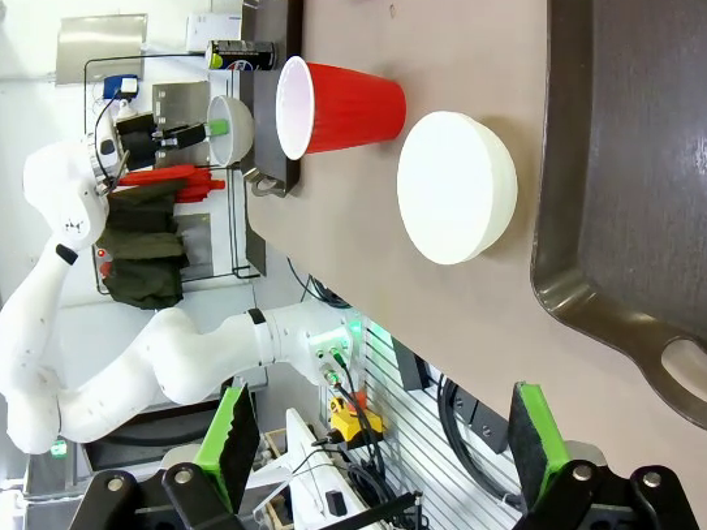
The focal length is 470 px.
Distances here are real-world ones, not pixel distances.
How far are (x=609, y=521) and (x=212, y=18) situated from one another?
4.137m

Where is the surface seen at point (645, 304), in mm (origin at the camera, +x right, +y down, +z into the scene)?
(174, 24, 245)

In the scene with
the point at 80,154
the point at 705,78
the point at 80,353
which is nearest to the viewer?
the point at 705,78

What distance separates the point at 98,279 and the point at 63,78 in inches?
67.38

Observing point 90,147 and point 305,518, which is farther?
point 305,518

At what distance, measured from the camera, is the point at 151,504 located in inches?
3.63

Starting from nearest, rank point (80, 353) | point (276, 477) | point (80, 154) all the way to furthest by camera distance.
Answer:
point (80, 154) < point (276, 477) < point (80, 353)

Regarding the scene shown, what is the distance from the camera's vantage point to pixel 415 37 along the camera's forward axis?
41.3 cm

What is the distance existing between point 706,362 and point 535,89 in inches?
8.43

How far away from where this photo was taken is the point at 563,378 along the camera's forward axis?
31.5cm

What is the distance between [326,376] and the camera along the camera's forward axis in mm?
943

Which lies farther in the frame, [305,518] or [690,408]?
[305,518]

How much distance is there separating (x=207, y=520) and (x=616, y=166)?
276 mm

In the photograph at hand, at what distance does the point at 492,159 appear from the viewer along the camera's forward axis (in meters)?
0.291

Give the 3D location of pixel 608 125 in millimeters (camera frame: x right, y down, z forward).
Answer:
(155, -85, 251)

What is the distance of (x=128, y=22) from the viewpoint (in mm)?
3156

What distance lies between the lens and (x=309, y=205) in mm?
695

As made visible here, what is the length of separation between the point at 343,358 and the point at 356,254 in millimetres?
405

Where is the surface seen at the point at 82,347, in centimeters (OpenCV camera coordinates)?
(-246.5, 74.5, 377.3)

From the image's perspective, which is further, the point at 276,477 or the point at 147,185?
the point at 147,185

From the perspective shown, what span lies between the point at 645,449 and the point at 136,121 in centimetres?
75.9

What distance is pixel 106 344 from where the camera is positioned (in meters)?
3.861

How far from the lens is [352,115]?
413 millimetres
